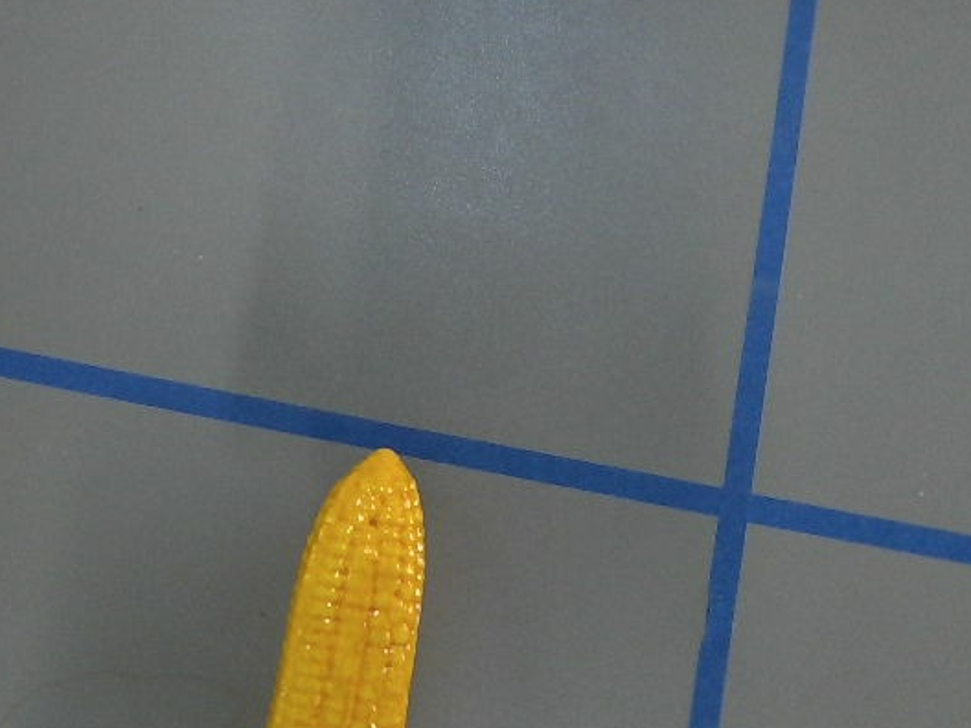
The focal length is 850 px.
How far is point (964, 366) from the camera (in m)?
0.30
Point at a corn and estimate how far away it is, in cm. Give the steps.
Position in the image: (342, 686)
Edge pixels: (294, 605), (418, 623)
Size in pixels = √((418 − 294)² + (623 − 605)²) = 125 px
Real size ≈ 3.7 cm
Depth = focal length × real size / size in pixels = 850 × 3.7 / 125 = 25.2 cm
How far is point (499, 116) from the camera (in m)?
0.31
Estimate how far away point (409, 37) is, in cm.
31.2
